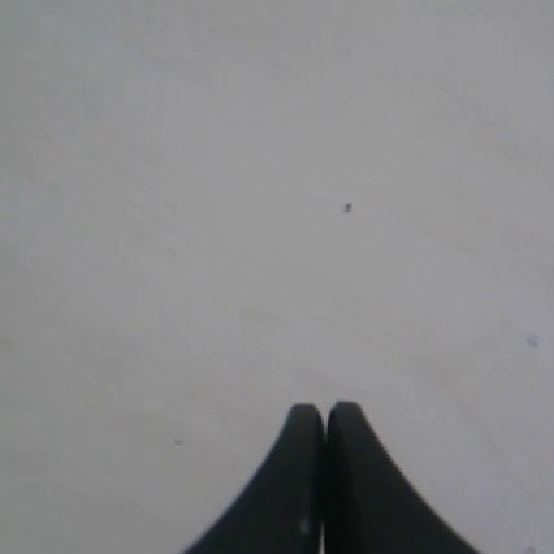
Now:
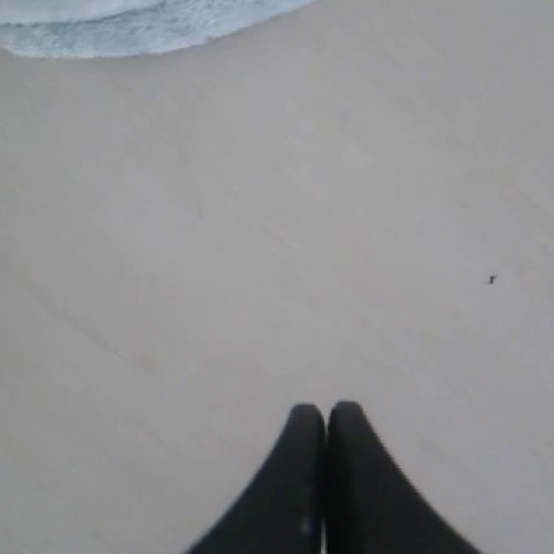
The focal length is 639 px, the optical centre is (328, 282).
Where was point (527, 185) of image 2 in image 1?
[376, 108]
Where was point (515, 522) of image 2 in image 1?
[399, 445]
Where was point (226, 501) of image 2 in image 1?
[109, 468]
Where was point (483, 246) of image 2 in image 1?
[339, 176]
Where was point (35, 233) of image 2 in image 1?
out of view
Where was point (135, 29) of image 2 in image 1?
out of view
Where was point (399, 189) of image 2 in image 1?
[248, 124]
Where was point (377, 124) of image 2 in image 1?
[216, 56]
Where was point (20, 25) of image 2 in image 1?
out of view
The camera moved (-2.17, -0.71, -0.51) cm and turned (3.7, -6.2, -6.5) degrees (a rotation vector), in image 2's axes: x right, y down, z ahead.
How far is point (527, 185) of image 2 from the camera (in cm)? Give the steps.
Match in image 1: (376, 108)
Lens distortion: small
Without the rotation = (376, 108) rotated by (-3.7, 6.2, 6.5) degrees = (462, 160)
Parallax in x = 462 − 527 = -65 px
Pixels from centre = 462 − 328 = 134 px
Depth = (focal length × move right − pixels from centre × move ahead) ÷ parallax = (639 × (-2.17) − 134 × (-0.51)) ÷ (-65) = (-1386.63 − (-68.34)) ÷ (-65) = -1318.29 ÷ (-65) = 20.3 cm
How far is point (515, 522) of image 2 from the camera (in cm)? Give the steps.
Match in image 1: (399, 445)
Lens distortion: small
Without the rotation = (399, 445) rotated by (-3.7, 6.2, 6.5) degrees = (450, 504)
Parallax in x = 450 − 515 = -65 px
Pixels from centre = 450 − 328 = 122 px
Depth = (focal length × move right − pixels from centre × move ahead) ÷ parallax = (639 × (-2.17) − 122 × (-0.51)) ÷ (-65) = (-1386.63 − (-62.22)) ÷ (-65) = -1324.41 ÷ (-65) = 20.4 cm
